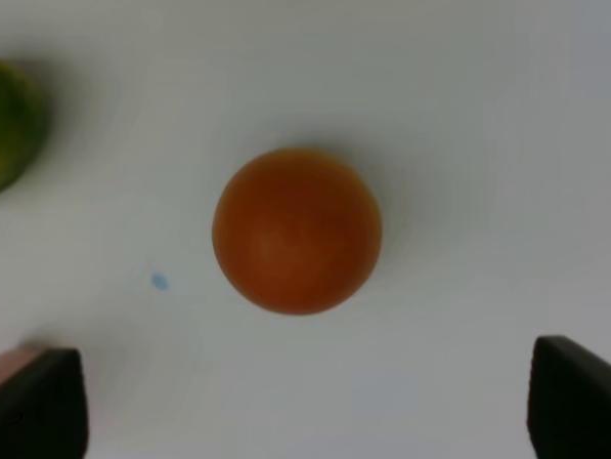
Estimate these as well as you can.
**Question:** In the wrist image, what vertical offset does the green fruit at <3, 108> have from the end effector's pointing axis (inches)? Round it. Tell me briefly.
**Answer:** 1 in up.

**Question:** How much do the fingers need to go left or right to get in line with the green fruit at <3, 108> (inches)? Round it. Tell me briefly.
**Answer:** 4 in to the left, roughly.

**Question:** How far does the hand need to go straight ahead to be even with the green fruit at <3, 108> (inches)? Round it. Tell me briefly.
**Answer:** 5 in along the approach axis.

